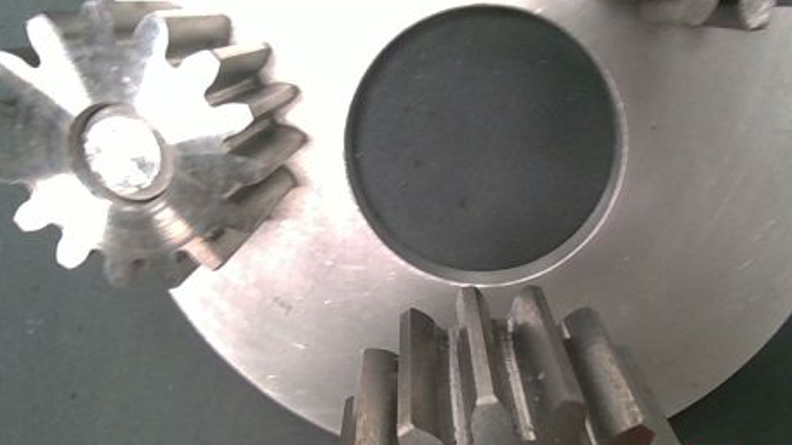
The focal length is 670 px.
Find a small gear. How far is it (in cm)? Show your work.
Pixel: (151, 143)
Opposite edges: (145, 4), (145, 268)
Apparent span = 268 - 4 = 264 px
Real span ≈ 3.9 cm
Depth = focal length * real span / apparent span = 670 * 3.9 / 264 = 9.9 cm
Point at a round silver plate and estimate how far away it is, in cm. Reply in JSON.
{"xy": [716, 225], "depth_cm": 12.8}
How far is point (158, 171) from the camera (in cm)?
9.9
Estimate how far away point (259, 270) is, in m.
0.13
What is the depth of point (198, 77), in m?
0.09
